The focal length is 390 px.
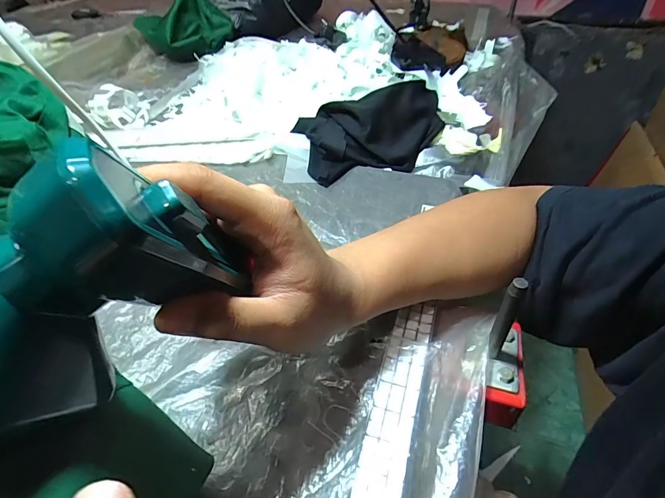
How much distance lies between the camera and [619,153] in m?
1.40

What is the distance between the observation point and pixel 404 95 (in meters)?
0.53

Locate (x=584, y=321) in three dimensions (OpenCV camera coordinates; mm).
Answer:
(198, 57, 306)

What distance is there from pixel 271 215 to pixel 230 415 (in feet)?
0.51

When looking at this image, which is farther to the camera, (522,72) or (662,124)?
(662,124)

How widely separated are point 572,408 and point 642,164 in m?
0.87

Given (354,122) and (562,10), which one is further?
(562,10)

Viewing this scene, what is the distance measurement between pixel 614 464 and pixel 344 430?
0.19 m

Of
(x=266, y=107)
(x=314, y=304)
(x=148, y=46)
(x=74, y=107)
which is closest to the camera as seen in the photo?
(x=314, y=304)

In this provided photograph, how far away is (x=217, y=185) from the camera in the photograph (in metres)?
0.17

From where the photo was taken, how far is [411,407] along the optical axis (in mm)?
264

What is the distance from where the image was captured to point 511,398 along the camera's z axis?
0.29 m

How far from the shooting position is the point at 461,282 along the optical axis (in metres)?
0.30

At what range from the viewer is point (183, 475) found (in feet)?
0.60

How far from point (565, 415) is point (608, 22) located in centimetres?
130.6

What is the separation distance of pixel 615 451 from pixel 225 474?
26.5cm

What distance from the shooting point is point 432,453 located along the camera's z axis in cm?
26.0

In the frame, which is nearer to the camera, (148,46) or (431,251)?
(431,251)

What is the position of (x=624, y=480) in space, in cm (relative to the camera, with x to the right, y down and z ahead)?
(19.4, 15.3, 25.8)

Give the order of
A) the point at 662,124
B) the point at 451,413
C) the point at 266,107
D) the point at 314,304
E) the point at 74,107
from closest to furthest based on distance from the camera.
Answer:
the point at 314,304 → the point at 74,107 → the point at 451,413 → the point at 266,107 → the point at 662,124

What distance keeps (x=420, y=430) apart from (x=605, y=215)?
0.21 metres

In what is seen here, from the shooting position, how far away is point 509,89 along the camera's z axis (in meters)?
0.57

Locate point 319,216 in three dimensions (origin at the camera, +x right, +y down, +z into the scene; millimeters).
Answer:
(-14, -35, 422)
